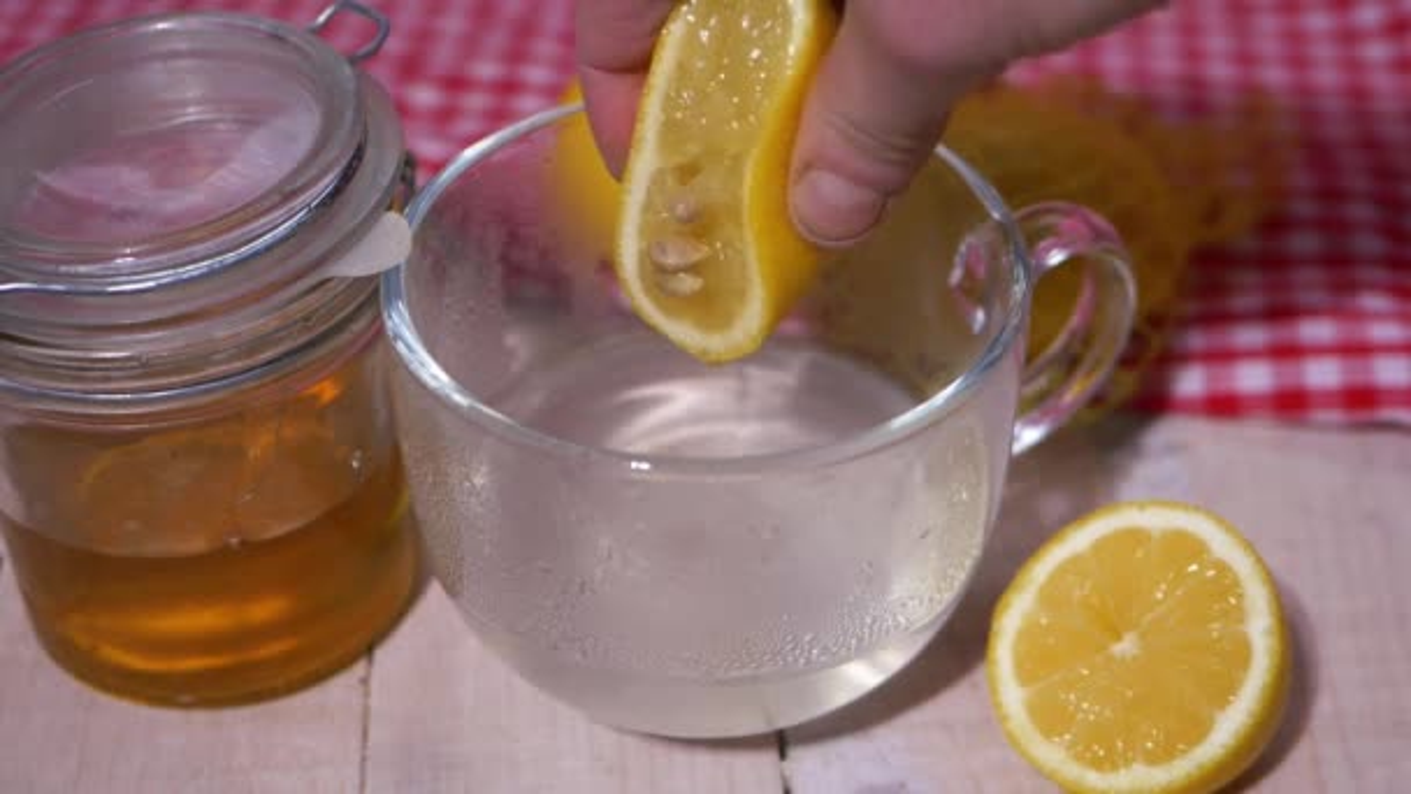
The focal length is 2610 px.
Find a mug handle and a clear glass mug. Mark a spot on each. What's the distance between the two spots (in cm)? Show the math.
Mug handle: at (1084, 321), depth ≈ 53.4 cm
Clear glass mug: at (725, 463), depth ≈ 44.7 cm
Offset across the image ≈ 7.9 cm
Depth offset = 53.4 - 44.7 = 8.7 cm
Straight-line distance = sqrt(offset across the image^2 + depth offset^2) = sqrt(7.9^2 + 8.7^2) = 11.8 cm
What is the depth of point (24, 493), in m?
0.504
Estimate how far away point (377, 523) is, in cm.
52.7
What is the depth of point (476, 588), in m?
0.486
